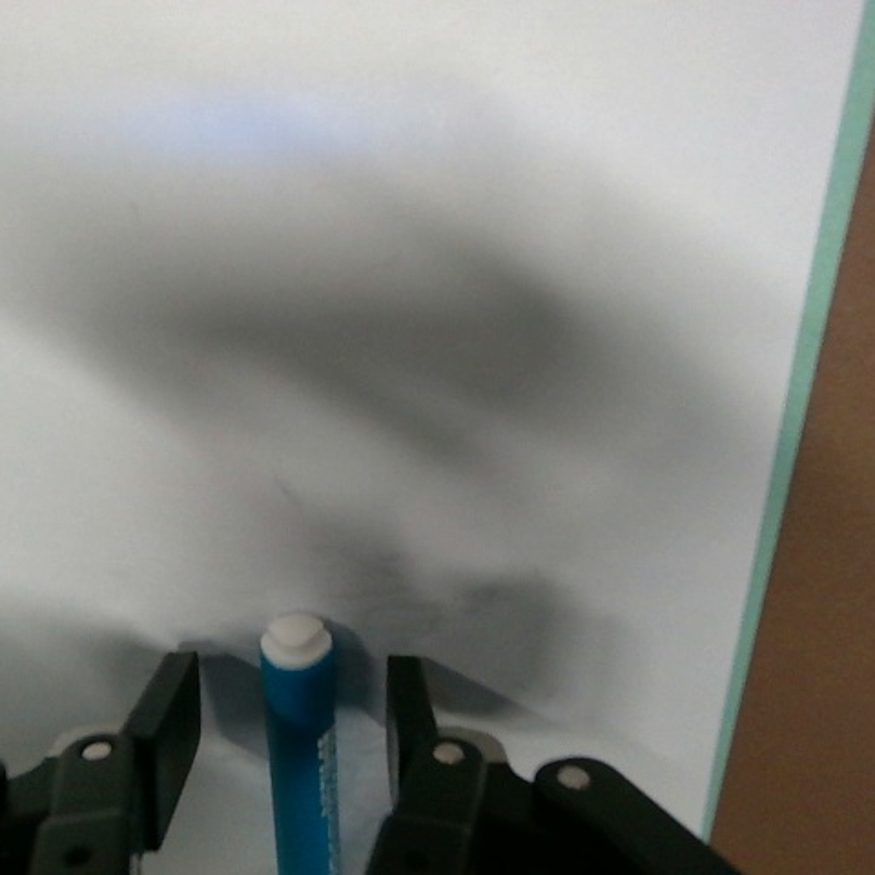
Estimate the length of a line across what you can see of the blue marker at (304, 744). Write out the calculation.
Real span ≈ 1.4 cm
Opposite edges: (269, 745), (335, 744)
Span in pixels = √((335 - 269)² + (745 - 744)²) = 66 px
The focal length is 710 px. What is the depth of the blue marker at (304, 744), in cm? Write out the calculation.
Depth = focal length · real span / span in pixels = 710 · 1.4 / 66 = 15.1 cm
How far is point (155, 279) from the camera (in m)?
0.138
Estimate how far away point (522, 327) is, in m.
0.134
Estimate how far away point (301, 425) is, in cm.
14.4
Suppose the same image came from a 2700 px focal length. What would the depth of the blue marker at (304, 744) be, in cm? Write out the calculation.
Depth = focal length · real span / span in pixels = 2700 · 1.4 / 66 = 57.3 cm
